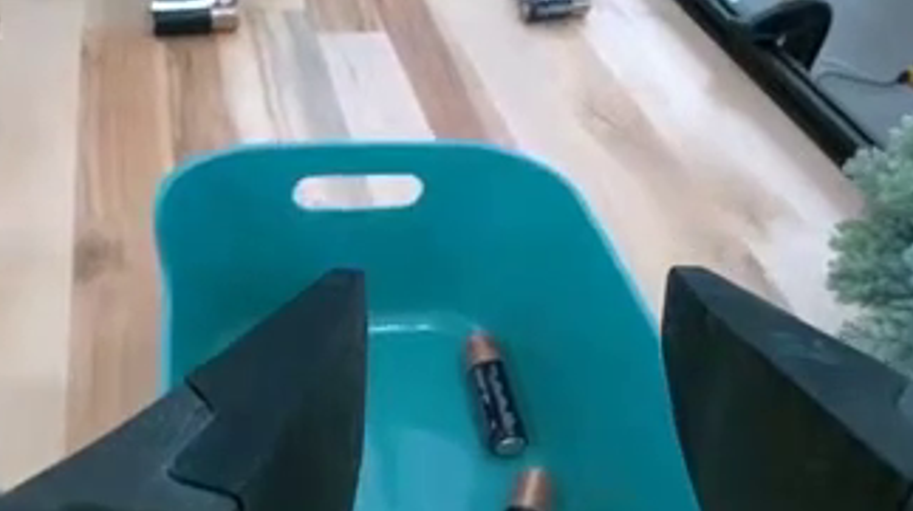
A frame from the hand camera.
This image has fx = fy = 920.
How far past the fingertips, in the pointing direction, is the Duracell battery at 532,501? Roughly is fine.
14 centimetres
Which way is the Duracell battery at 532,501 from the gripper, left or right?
Right
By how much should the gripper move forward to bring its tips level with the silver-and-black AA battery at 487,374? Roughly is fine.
19 centimetres
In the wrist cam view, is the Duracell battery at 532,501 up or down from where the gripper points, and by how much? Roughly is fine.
Down 15 centimetres
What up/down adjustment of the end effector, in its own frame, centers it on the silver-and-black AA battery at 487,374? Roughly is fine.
Down 14 centimetres
